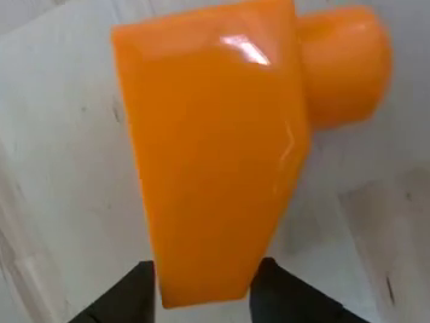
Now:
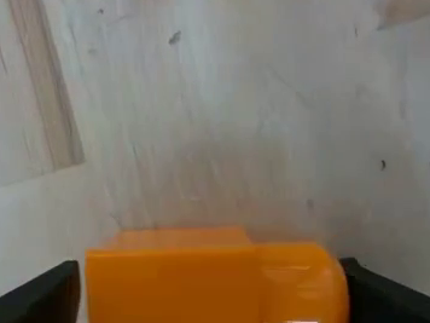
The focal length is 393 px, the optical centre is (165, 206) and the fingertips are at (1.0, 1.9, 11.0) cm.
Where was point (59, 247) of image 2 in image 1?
[73, 80]
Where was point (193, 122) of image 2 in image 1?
out of view
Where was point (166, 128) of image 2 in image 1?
out of view
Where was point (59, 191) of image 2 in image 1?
[64, 24]
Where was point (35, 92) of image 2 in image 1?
out of view
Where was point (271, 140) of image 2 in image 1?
out of view
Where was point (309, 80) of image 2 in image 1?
out of view
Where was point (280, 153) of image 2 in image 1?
out of view
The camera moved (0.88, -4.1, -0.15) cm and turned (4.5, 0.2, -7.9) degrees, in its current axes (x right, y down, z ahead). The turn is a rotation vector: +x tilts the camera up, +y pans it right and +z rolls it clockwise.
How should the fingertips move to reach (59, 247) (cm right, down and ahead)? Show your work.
Match in image 1: (73, 80)
Lens distortion: small
Without the rotation = (73, 80) rotated by (-4.5, -0.2, 7.9) degrees = (89, 102)
Disparity in y = 102 - 247 = -145 px
Pixels from centre = 102 - 206 = -104 px
Depth = (focal length * move down - pixels from centre * move ahead) / disparity = (393 * (-4.1) - (-104) * (-0.15)) / (-145) = (-1611.3 - 15.6) / (-145) = -1626.9 / (-145) = 11.2 cm
Right of the camera = (x - centre x) * depth / focal length = (59 - 165) * 11.2 / 393 = -3.0 cm
Down from the camera = (y - centre y) * depth / focal length = (247 - 206) * 11.2 / 393 = 1.2 cm
From the fingertips = (right, down, depth) - fingertips = (-3.0, 1.2, 11.2) - (1.0, 1.9, 11.0) = (-4.0, -0.7, 0.2) cm
If I closed now, would that point be between the fingertips? maybe
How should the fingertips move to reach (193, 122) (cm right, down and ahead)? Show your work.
Match in image 1: out of view, so can't triangulate
Depth by eye: about 10.7 cm
Right of the camera = (x - centre x) * depth / focal length = (193 - 165) * 10.7 / 393 = 0.8 cm
Down from the camera = (y - centre y) * depth / focal length = (122 - 206) * 10.7 / 393 = -2.3 cm
From the fingertips = (right, down, depth) - fingertips = (0.8, -2.3, 10.7) - (1.0, 1.9, 11.0) = (-0.2, -4.2, -0.3) cm
If I closed now, would that point be between the fingertips? no
